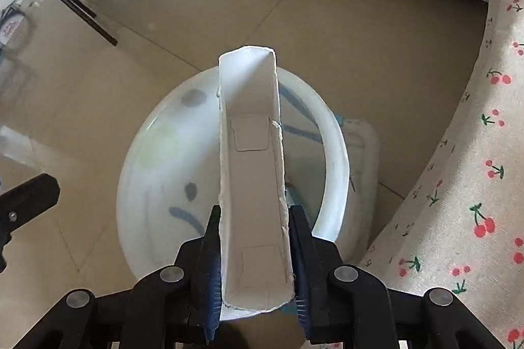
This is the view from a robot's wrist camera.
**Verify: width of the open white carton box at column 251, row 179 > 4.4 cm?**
no

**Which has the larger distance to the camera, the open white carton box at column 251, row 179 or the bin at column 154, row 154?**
the bin

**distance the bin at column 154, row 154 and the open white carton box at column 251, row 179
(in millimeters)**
184 mm

